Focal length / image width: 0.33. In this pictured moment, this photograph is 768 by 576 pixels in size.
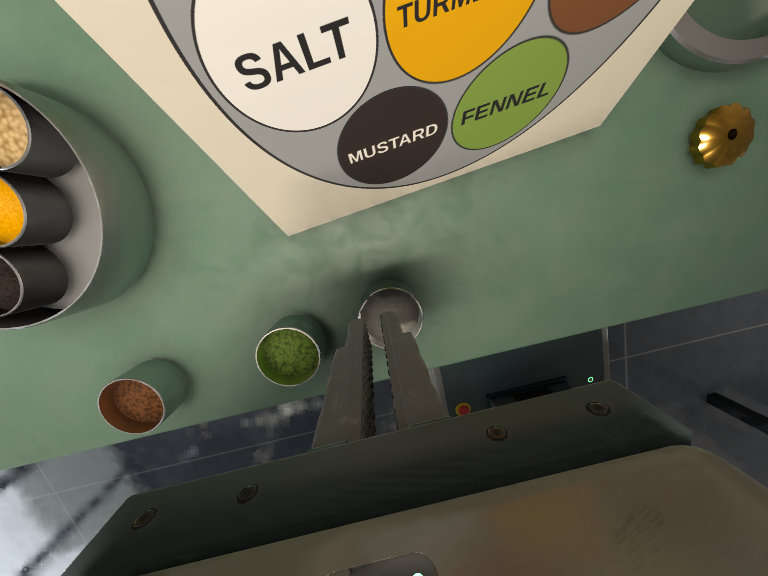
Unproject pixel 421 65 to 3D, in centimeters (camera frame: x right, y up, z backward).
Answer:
(2.0, 12.0, -15.3)

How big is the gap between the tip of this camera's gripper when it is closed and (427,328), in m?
0.104

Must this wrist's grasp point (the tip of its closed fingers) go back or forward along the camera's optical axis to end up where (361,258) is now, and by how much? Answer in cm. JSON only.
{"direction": "forward", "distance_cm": 7.0}

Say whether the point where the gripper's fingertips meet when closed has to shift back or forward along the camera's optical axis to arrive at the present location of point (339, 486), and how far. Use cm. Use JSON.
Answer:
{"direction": "back", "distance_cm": 14.5}

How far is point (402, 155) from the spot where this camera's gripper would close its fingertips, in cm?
13.1

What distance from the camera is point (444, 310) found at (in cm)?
29.2

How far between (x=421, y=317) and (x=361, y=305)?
5.5 centimetres

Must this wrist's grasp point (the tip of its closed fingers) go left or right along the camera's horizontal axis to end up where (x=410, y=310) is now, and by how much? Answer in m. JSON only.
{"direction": "right", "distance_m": 0.031}

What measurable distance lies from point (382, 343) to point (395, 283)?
0.057m

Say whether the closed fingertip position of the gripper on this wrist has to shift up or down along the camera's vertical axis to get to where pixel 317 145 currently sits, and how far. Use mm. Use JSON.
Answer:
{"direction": "up", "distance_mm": 121}

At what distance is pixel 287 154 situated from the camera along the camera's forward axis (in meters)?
0.179

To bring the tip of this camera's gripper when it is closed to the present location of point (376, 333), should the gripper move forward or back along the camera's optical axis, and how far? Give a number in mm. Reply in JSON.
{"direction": "forward", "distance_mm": 62}

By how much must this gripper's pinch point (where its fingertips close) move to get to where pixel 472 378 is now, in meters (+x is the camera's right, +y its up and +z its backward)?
(0.272, -0.241, -0.646)

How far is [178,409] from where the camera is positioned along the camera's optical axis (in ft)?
0.986

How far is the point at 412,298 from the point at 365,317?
0.154ft

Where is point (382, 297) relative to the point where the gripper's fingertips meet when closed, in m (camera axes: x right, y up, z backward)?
(0.005, 0.022, -0.054)

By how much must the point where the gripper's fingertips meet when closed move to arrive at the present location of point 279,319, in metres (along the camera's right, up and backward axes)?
(-0.099, -0.001, -0.079)

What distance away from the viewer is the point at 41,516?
1.179m

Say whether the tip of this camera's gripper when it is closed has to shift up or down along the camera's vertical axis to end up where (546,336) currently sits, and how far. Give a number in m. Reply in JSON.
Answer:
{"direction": "down", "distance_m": 0.021}

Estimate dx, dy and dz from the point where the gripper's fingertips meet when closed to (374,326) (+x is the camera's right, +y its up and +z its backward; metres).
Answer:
(-0.003, -0.005, -0.059)
